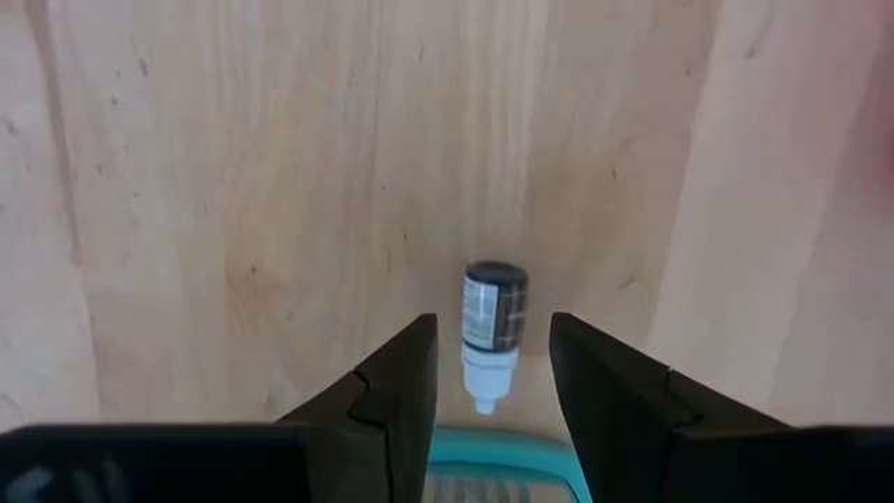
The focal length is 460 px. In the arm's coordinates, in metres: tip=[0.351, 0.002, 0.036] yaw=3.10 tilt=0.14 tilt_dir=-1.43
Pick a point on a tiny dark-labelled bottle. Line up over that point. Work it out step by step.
Tiny dark-labelled bottle: pixel (493, 319)
Spot straight below the gripper: (487, 298)
Gap right in the picture ~ 0.002 m
Gap up in the picture ~ -0.006 m
Picture right, in the arm's axes = (cos(yaw), sin(yaw)) = (cos(3.10), sin(3.10)) = (-0.999, 0.042)
Picture up, in the arm's axes = (-sin(yaw), cos(yaw)) = (-0.042, -0.999)
Move = gap right * picture right + gap up * picture up = 0.002 * (-0.999, 0.042) + (-0.006) * (-0.042, -0.999) = (-0.002, 0.006) m
Goal = tip + move = (0.351, 0.002) + (-0.002, 0.006) = (0.349, 0.008) m
Distance to move = sqrt((-0.002)**2 + 0.006**2) = 0.006 m
Lined up already (within 0.02 m)? 0.006 < 0.02, so yes
